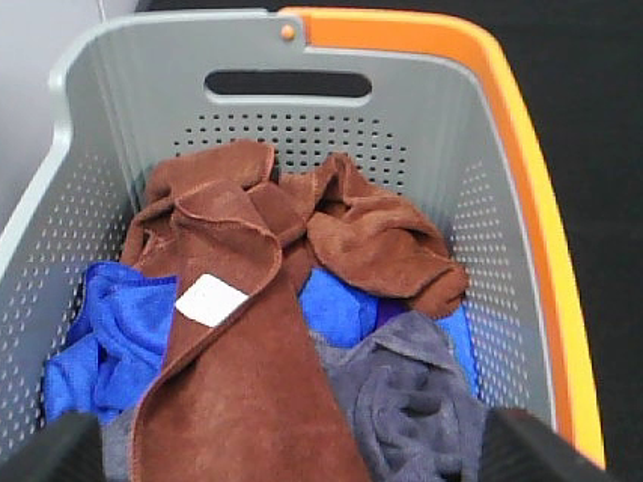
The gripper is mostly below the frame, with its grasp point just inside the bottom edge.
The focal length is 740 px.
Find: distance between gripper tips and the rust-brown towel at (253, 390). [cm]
around 25.3 centimetres

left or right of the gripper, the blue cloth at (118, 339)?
left

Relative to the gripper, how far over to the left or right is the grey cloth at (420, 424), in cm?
right 7.3 centimetres

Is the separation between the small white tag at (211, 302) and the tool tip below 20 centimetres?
no

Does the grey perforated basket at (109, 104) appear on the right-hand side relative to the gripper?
no

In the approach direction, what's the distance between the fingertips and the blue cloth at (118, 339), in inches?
around 11.4 inches

